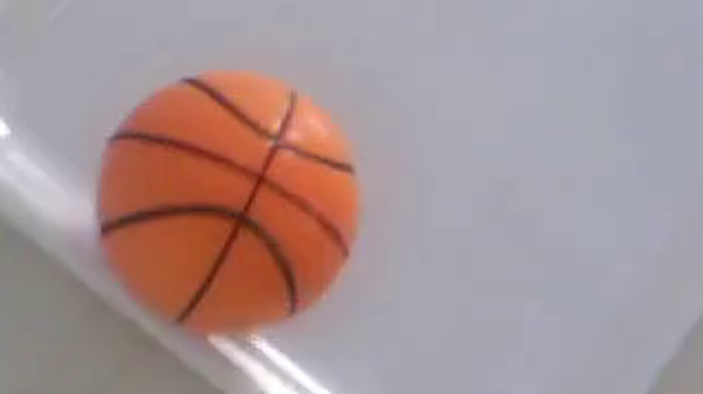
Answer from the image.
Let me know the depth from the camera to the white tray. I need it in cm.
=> 30.7 centimeters
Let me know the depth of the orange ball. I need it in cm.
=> 23.4 centimeters
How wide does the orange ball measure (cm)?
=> 5.8 centimeters
